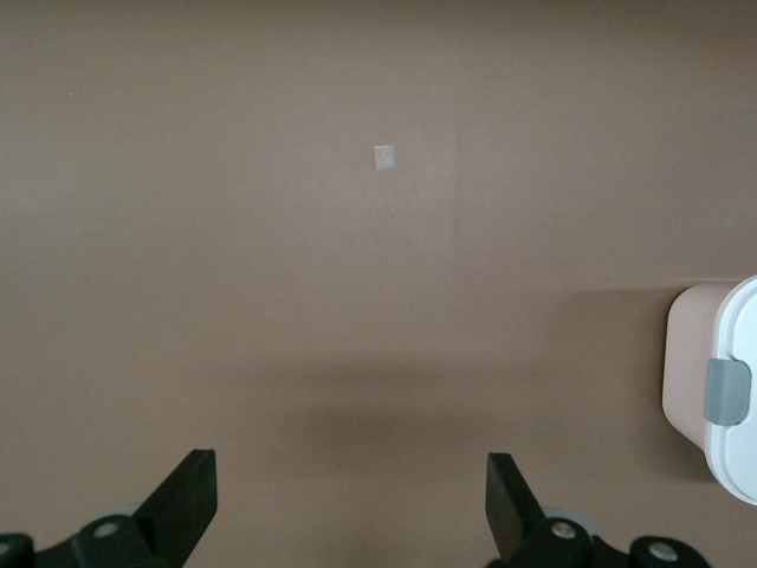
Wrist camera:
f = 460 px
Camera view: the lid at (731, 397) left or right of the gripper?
Right

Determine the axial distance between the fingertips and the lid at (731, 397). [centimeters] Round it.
~27cm

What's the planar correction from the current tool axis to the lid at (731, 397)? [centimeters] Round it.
35cm right, then 7cm down

